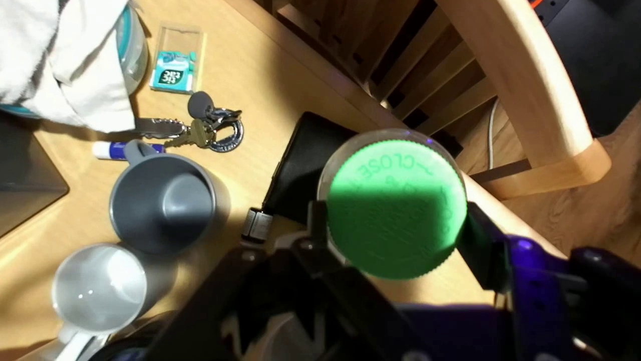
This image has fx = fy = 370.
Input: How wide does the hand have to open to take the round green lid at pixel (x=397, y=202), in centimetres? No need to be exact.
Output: 6 cm.
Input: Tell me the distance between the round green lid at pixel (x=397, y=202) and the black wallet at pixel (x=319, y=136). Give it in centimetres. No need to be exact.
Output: 23 cm.
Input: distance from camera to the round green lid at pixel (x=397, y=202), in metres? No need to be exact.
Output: 0.16 m.
